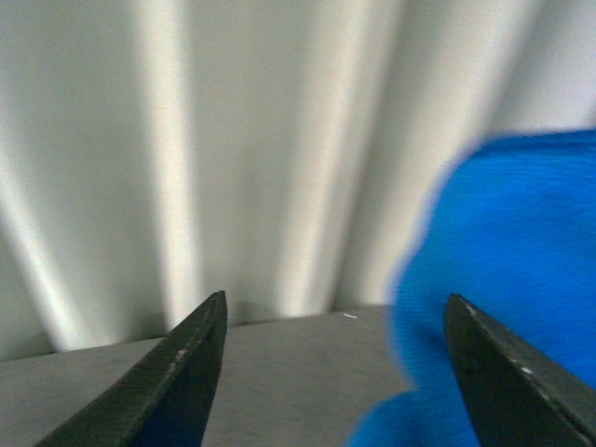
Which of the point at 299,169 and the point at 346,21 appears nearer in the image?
the point at 346,21

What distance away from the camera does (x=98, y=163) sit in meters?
0.366

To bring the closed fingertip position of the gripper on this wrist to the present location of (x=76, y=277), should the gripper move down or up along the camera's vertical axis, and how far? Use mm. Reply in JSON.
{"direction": "down", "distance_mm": 34}

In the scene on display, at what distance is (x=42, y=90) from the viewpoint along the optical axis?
0.303 meters

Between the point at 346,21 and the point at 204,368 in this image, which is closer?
the point at 204,368

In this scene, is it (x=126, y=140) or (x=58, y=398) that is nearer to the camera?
(x=126, y=140)

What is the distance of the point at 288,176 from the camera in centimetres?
43.1

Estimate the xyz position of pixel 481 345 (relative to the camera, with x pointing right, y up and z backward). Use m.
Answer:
(0.041, -0.026, -0.082)

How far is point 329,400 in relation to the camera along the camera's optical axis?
48.4 cm

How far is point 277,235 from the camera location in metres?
0.487

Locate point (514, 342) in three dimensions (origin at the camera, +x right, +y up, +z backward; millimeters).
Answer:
(46, -24, -78)

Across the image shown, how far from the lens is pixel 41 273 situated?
0.399 m

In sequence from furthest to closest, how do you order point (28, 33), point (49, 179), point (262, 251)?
point (262, 251)
point (49, 179)
point (28, 33)

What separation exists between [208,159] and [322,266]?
0.223 metres

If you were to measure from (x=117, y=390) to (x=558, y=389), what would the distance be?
0.078 metres

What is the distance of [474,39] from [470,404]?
1.247 ft

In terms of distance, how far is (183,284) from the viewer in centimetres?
47.5

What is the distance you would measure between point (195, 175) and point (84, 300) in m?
0.215

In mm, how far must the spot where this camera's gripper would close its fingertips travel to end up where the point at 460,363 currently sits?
35

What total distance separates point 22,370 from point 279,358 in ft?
1.071

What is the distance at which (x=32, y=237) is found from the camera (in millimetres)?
364

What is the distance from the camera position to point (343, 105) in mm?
363

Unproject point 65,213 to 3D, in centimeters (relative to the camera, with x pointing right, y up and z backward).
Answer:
(-23.4, 1.6, -37.1)

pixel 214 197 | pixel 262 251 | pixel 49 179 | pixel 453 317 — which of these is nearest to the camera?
pixel 453 317

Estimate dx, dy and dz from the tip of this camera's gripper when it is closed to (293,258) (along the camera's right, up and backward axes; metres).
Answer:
(-0.014, -0.018, -0.402)

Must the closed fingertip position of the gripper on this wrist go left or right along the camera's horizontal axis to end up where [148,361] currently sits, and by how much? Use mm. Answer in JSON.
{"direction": "left", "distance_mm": 38}

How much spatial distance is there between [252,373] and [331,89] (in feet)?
1.217
